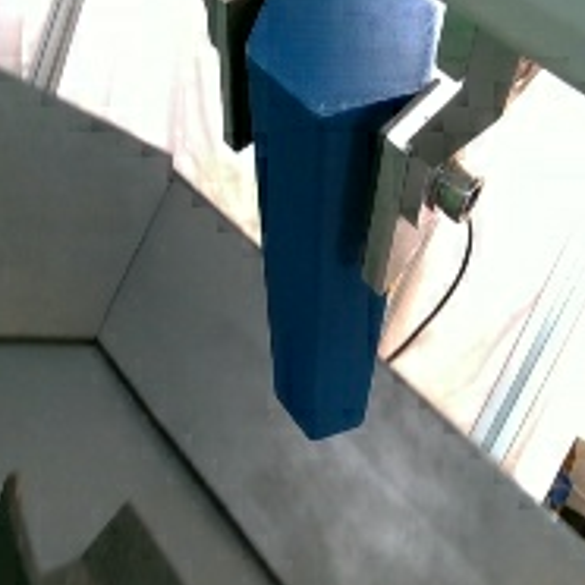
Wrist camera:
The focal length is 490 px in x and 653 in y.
[request] Pick the farther one: the point at (388, 11) or the point at (498, 551).
[reply] The point at (498, 551)
[request] In this picture, how far from the camera is the point at (489, 577)? In millimetres, please.
[reply] 425 millimeters
[request] The point at (482, 14) — depth? In millimetres, please.
[reply] 72 millimeters
[request] Say the depth of the point at (152, 155). In millimetres, please.
[reply] 653 millimeters
[request] What's the z-distance of the point at (256, 234) from the camera? In millimetres, please.
[reply] 700 millimeters
